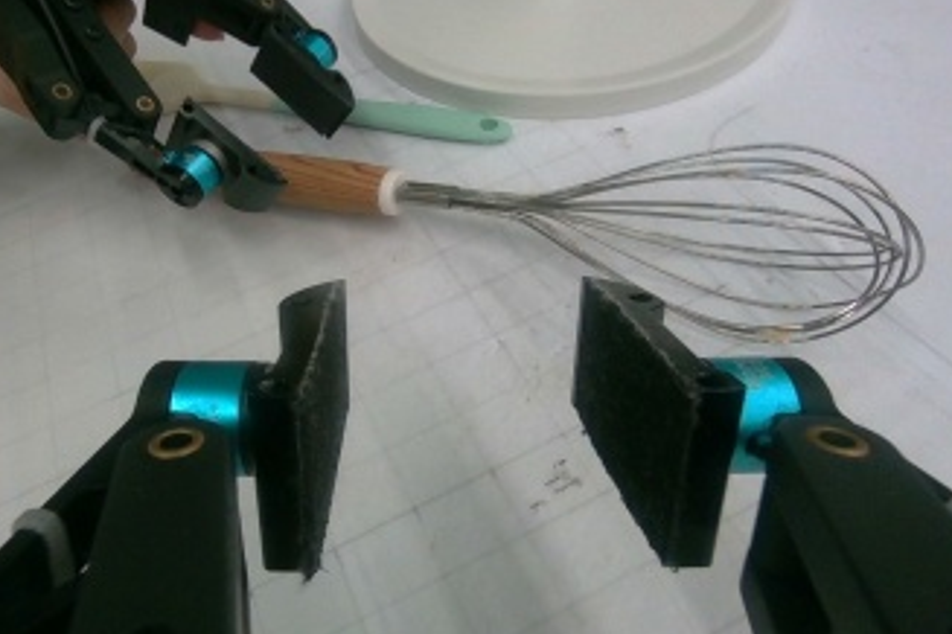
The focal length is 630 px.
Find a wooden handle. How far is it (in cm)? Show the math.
Position in the image: (333, 184)
Endpoints: (327, 210), (332, 161)
Size in pixels = √((332 - 327)² + (210 - 161)²) = 49 px
Real size ≈ 1.8 cm
Distance from the camera = focal length × real size / size in pixels = 630 × 1.8 / 49 = 23.1 cm
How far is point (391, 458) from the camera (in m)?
0.183
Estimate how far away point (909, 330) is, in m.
0.183
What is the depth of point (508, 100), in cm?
25.8
